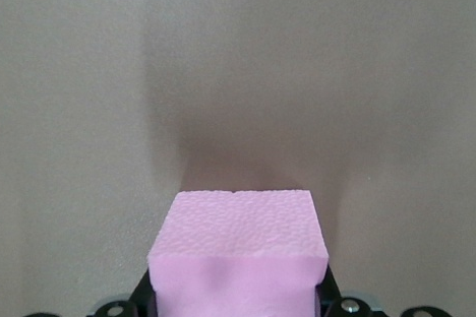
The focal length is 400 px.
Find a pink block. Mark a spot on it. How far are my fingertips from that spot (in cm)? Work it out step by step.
Where the fingertips would meet: pixel (240, 269), depth ≈ 16.4 cm
Pink block: pixel (238, 259), depth ≈ 12.6 cm
Forward = object depth - fingertip depth = 12.6 - 16.4 = -3.8 cm
Right of the fingertips ≈ 0.2 cm
Down from the fingertips ≈ -1.7 cm
Distance = √(forward² + right² + down²) = √((-3.8)² + 0.2² + (-1.7)²) = 4.2 cm
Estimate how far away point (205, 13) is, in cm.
16.7
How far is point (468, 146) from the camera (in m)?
0.185
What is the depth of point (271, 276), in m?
0.127
